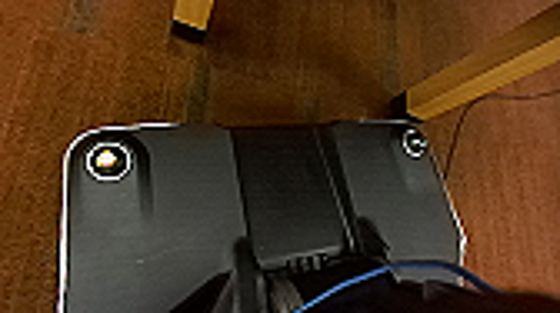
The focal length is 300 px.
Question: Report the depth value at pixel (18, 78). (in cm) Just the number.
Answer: 62.0

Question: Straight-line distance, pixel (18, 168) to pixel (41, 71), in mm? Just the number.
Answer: 209

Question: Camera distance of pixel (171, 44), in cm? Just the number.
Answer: 75.8

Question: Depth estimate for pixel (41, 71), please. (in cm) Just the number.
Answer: 63.7

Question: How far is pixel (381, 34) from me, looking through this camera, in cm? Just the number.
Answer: 107.8

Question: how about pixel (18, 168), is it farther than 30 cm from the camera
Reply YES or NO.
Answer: YES

